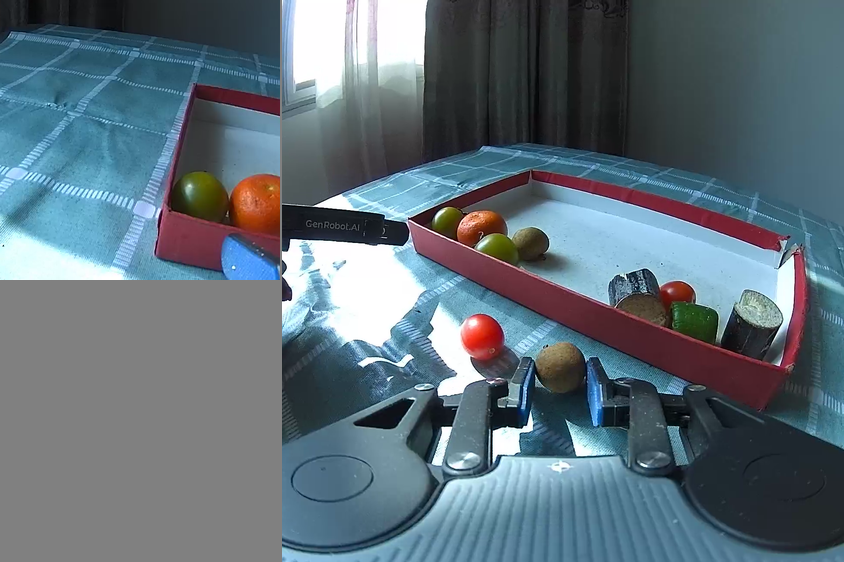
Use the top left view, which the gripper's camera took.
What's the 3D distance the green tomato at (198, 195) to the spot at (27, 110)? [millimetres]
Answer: Roughly 192 mm.
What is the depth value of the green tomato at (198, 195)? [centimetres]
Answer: That's 19.8 cm.
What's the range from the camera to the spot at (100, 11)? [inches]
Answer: Close to 47.5 in.
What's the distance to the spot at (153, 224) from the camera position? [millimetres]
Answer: Depth: 217 mm.
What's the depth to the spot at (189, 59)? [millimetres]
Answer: It's 503 mm away.
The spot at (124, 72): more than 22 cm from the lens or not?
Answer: yes
